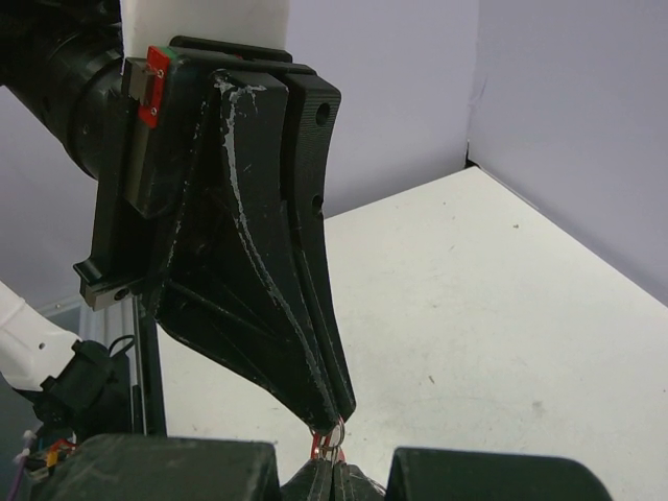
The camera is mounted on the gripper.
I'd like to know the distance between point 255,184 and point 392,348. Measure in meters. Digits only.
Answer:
0.484
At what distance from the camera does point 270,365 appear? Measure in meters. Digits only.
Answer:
0.140
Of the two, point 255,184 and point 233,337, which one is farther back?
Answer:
point 233,337
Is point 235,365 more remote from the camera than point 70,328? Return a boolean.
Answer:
false
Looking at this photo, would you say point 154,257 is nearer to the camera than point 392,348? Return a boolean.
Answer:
true
